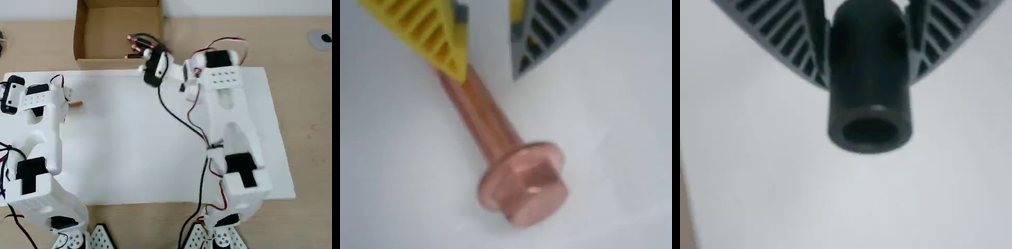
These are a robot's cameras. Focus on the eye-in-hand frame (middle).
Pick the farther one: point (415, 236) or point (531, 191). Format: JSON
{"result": "point (415, 236)"}
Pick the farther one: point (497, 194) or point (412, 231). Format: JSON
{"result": "point (412, 231)"}
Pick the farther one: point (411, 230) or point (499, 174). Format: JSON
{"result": "point (411, 230)"}
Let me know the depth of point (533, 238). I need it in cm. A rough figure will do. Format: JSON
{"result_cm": 17}
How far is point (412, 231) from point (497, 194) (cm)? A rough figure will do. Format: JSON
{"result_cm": 8}
